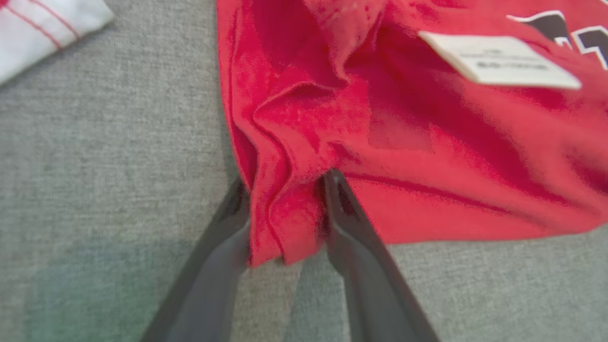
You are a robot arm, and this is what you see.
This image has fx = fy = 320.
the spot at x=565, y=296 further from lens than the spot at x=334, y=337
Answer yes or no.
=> Yes.
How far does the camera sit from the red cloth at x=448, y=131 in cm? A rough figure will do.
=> 13 centimeters.
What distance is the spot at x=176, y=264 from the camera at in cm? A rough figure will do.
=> 8 centimeters.
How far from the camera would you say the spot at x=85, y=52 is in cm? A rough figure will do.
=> 8 centimeters.
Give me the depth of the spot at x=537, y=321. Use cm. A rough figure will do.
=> 13 centimeters.
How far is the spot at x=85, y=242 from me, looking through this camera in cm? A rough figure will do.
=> 7 centimeters.
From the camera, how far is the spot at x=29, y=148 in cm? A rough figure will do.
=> 7 centimeters.
